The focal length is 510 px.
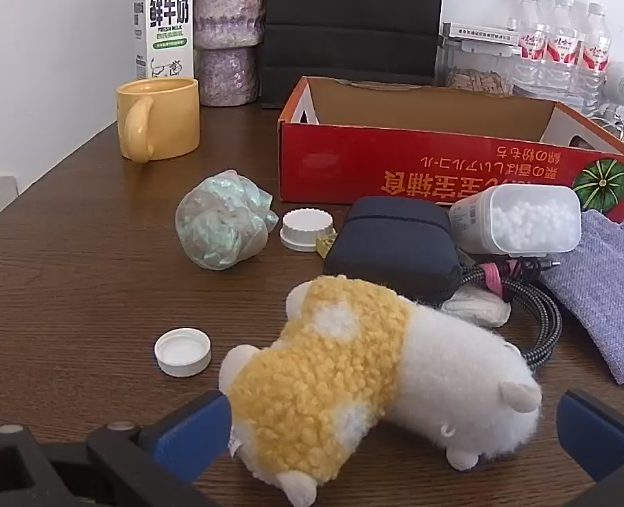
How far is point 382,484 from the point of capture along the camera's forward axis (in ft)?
0.649

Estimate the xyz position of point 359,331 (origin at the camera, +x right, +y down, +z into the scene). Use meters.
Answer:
(0.019, 0.031, 0.202)

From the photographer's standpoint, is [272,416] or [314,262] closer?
[272,416]

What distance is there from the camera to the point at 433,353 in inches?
7.88

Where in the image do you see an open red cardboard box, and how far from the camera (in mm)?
(453, 160), 409 mm

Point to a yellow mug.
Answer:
(158, 127)

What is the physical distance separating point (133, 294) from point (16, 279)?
10.4 cm

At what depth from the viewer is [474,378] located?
7.52 inches

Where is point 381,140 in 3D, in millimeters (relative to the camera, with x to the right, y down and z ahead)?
(55, -92, 404)

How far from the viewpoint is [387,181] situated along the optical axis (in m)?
0.424

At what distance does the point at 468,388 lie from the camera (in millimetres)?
190

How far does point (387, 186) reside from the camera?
1.400 ft

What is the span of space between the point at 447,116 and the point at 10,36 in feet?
2.747

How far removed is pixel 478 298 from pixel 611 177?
0.722ft

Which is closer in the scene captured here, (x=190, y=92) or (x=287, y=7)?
(x=190, y=92)

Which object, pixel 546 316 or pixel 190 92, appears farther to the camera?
pixel 190 92

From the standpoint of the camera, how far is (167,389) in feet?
0.810

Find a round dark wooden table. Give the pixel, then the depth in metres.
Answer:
(20,305), 0.306 metres

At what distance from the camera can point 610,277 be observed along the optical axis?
29.3cm

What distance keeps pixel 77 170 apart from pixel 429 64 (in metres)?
0.503

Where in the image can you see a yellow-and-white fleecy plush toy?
[377, 379]
